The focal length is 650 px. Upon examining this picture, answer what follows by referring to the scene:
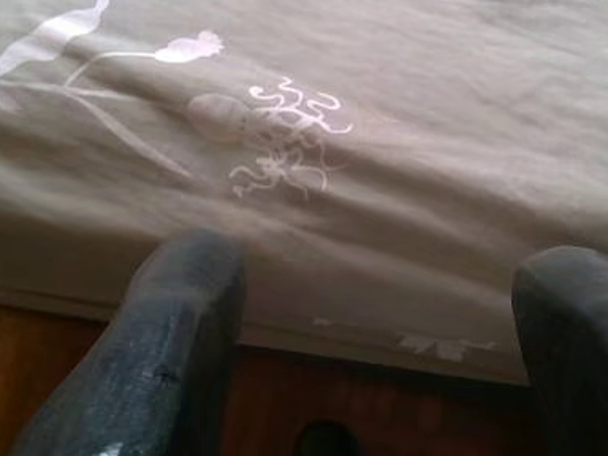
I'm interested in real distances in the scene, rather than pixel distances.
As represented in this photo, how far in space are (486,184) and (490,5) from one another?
9.2 centimetres

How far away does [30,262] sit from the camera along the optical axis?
0.345m

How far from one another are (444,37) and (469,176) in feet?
0.233

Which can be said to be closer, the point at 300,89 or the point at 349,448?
the point at 300,89

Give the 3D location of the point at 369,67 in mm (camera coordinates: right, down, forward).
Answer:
(31, -76, 304)

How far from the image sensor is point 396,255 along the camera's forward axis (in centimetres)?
30.6

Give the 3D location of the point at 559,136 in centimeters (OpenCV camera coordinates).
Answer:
(11.8, -4.2, 28.8)

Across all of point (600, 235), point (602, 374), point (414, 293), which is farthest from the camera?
point (414, 293)

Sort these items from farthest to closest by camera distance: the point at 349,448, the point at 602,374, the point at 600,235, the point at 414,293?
the point at 349,448
the point at 414,293
the point at 600,235
the point at 602,374

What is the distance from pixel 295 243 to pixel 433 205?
68 mm

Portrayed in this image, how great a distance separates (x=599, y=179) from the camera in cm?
28.2

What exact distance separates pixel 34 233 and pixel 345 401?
0.455 meters

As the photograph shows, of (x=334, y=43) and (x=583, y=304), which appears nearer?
(x=583, y=304)

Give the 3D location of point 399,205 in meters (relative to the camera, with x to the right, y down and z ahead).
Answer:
(0.045, -0.011, 0.296)

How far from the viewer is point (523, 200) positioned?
28.7cm

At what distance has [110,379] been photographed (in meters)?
0.062

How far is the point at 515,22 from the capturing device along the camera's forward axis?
0.306 meters

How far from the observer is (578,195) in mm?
283

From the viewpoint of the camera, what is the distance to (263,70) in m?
0.305

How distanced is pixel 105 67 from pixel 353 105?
0.390 ft

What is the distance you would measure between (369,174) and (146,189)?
0.106 m

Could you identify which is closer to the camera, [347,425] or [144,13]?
[144,13]

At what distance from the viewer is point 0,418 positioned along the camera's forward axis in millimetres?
699
